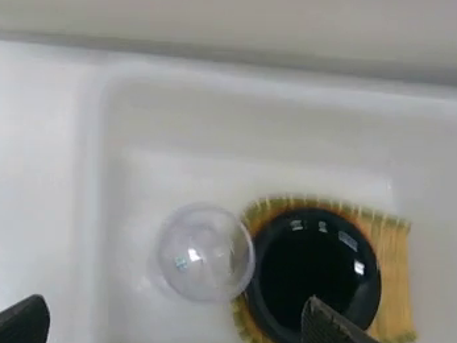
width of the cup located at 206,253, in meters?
Roughly 0.095 meters.

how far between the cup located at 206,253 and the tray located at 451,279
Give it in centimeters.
Roughly 25.2 centimeters.

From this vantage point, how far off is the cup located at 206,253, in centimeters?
Roughly 52.3 centimeters.

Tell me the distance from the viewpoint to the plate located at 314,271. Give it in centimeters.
Roughly 51.3 centimeters.

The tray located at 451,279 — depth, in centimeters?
Roughly 52.6 centimeters.

